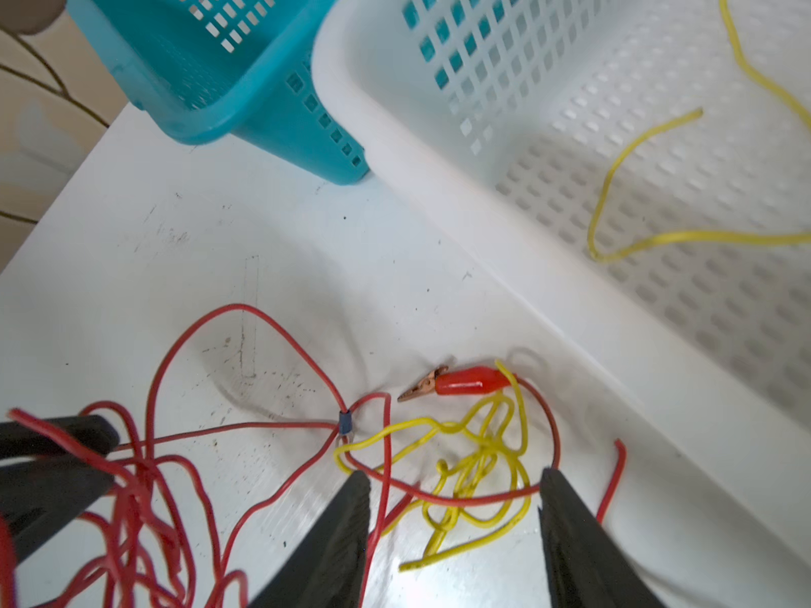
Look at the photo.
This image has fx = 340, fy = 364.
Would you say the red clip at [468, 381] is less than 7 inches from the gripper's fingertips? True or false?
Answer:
true
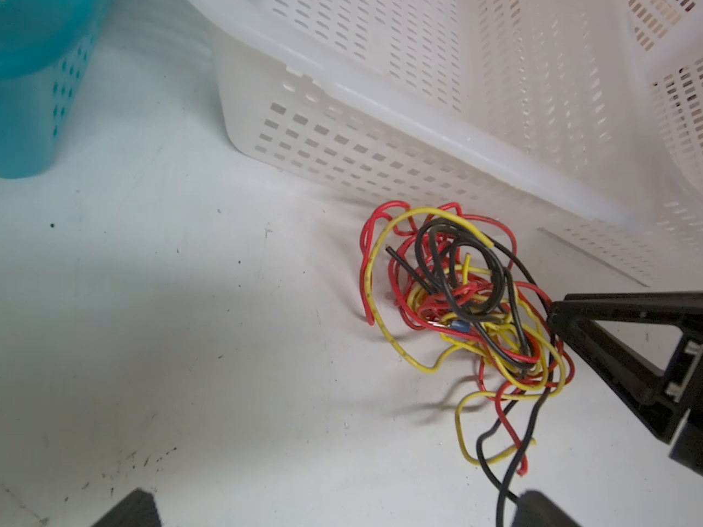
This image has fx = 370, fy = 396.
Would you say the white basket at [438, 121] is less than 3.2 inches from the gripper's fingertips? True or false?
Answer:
false
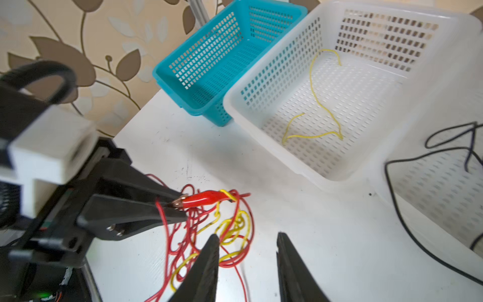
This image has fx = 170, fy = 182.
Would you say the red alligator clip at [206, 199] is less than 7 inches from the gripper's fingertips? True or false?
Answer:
true
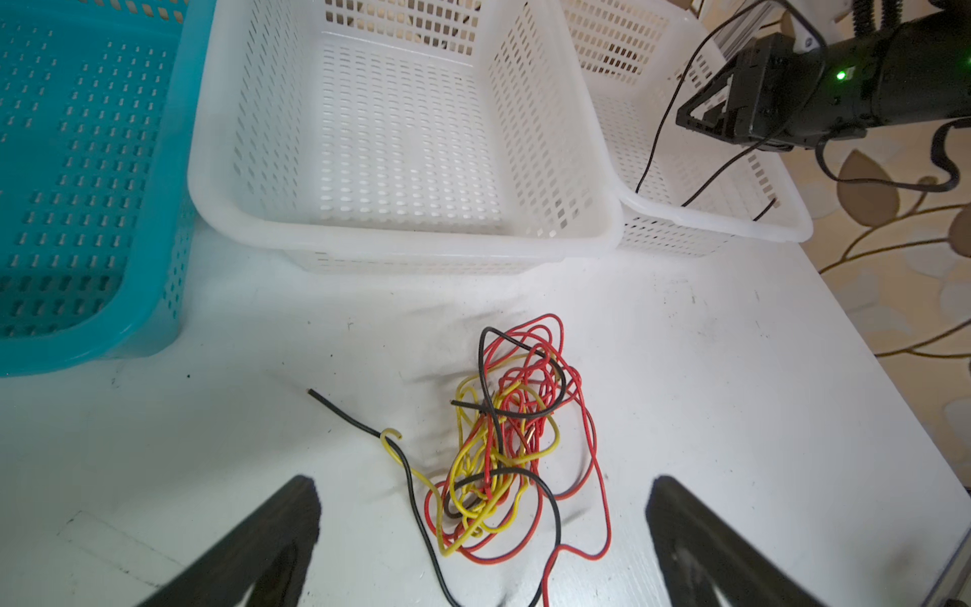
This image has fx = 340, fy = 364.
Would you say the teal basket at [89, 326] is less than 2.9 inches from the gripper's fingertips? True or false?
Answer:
false
